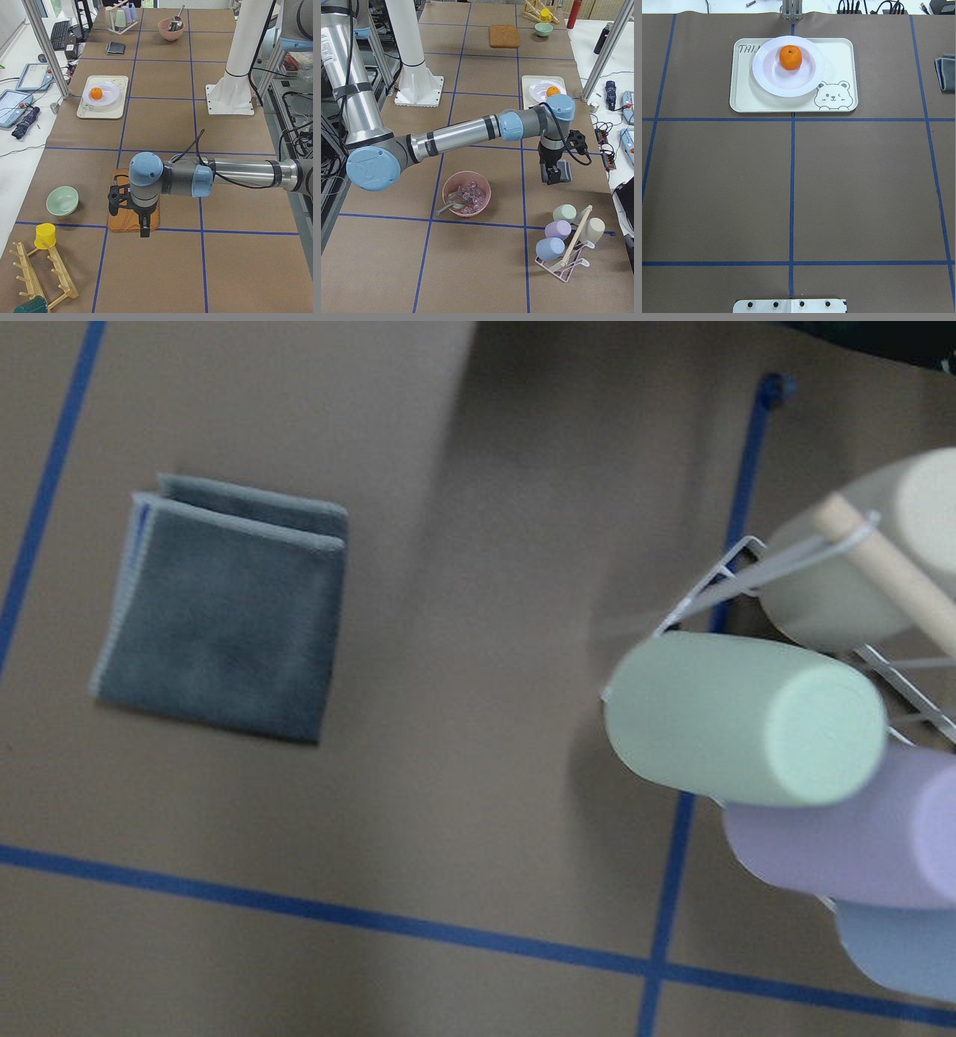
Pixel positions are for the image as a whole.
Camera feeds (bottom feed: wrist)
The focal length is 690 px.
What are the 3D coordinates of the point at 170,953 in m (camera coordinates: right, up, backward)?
(-0.163, -0.147, -0.366)

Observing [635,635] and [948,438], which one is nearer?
[635,635]

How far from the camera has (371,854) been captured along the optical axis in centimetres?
37.8

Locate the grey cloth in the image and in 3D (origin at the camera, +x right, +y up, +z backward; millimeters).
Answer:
[227, 605], at (-142, 39, -388)

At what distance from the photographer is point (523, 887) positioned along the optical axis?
381 millimetres

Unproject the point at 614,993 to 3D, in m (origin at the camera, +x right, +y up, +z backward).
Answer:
(0.074, -0.175, -0.378)

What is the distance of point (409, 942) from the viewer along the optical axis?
1.227ft

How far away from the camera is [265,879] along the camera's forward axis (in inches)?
14.68

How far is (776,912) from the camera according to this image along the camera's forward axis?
389 mm

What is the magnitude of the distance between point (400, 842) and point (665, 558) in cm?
22.6

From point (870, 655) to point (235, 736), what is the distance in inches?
14.73

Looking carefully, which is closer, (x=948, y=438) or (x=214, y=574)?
(x=214, y=574)

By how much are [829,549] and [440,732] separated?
0.212m

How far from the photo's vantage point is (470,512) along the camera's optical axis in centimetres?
40.5

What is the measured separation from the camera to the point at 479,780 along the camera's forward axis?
0.386 meters

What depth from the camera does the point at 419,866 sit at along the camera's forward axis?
0.379m

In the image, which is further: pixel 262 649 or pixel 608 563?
pixel 608 563

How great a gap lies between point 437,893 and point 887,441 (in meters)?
0.387
